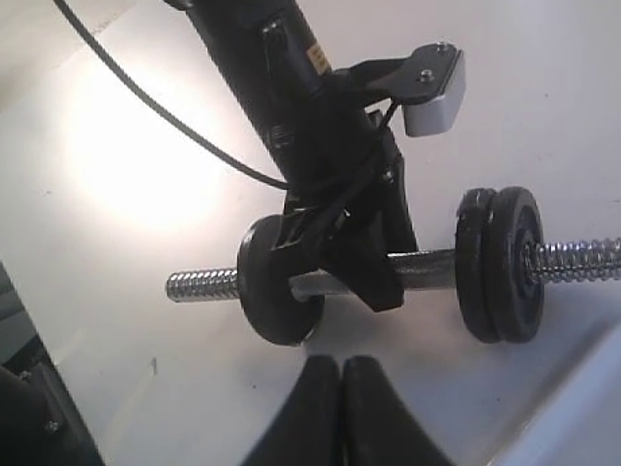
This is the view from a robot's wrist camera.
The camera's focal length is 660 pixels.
What's the length of the vector from the surface at (391, 218) to the bar at pixel (430, 263)? Tell me briefly.
Approximately 1.4in.
How far does the bar at pixel (430, 263) lie from the point of view of this shot? Tell me briefly.
15.1in.
Has the surface at (391, 218) got more than 9in of space between it and the camera?
yes
farther from camera: the surface at (57, 129) than the surface at (209, 418)?
yes
Tell me the distance from the camera to the surface at (279, 37). Answer in a sentence.
Its depth is about 13.1in.
